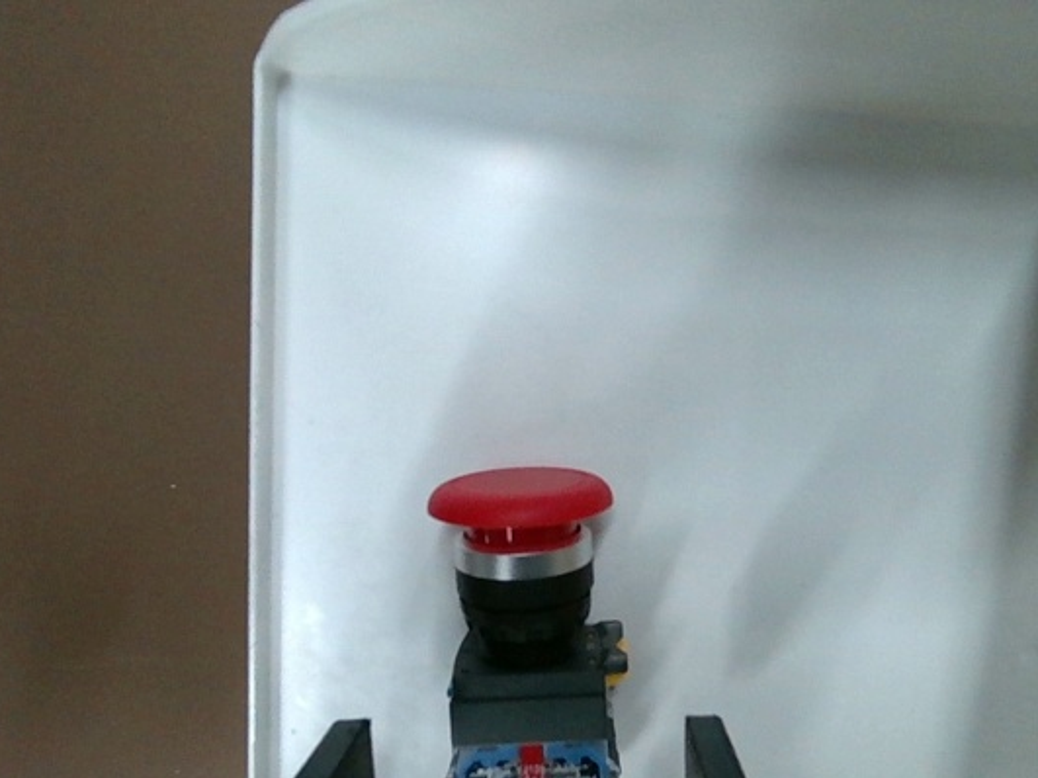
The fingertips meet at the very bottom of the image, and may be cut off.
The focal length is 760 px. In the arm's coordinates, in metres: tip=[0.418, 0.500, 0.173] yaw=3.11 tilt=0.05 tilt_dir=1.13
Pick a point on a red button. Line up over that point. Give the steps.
Red button: at (515, 509)
Spot straight below the gripper: (527, 747)
Offset right in the picture ≈ -0.002 m
Offset up in the picture ≈ 0.052 m
Picture right, in the arm's axes = (cos(yaw), sin(yaw)) = (cos(3.11), sin(3.11)) = (-1.000, 0.032)
Picture up, in the arm's axes = (-sin(yaw), cos(yaw)) = (-0.032, -1.000)
Move = offset right × picture right + offset up × picture up = -0.002 × (-1.000, 0.032) + 0.052 × (-0.032, -1.000) = (0.000, -0.052) m
New position = tip + move = (0.418, 0.500) + (0.000, -0.052) = (0.418, 0.448) m
Length of the move = √(0.000² + (-0.052)²) = 0.052 m
Lined up before the move (within 0.02 m)? 0.052 ≥ 0.02, so no
